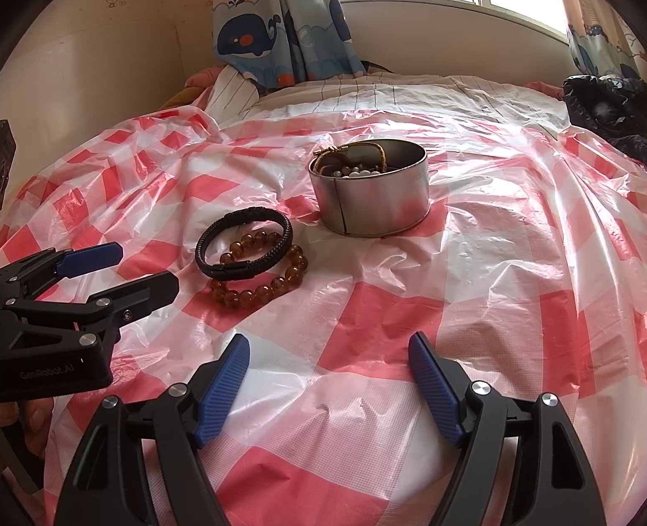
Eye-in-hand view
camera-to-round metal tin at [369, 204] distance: 17.6 cm
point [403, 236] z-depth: 18.1 cm
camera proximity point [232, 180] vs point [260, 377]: point [260, 377]
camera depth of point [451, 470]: 6.4 cm
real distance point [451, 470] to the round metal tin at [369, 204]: 16.3 cm
